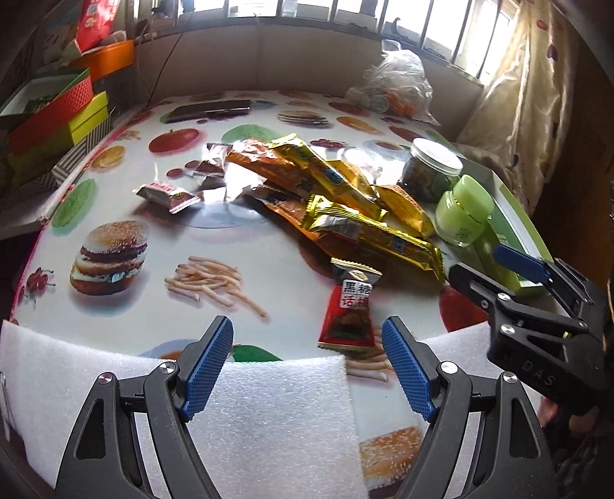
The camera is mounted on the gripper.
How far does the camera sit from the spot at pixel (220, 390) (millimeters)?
119 mm.
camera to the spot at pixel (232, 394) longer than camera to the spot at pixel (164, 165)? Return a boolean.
False
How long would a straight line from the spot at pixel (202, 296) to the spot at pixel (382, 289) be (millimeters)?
137 mm.
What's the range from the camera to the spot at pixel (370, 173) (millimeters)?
282 mm.
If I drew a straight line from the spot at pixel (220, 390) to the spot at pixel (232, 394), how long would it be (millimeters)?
8 mm.
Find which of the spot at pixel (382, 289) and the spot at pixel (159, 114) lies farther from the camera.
The spot at pixel (159, 114).
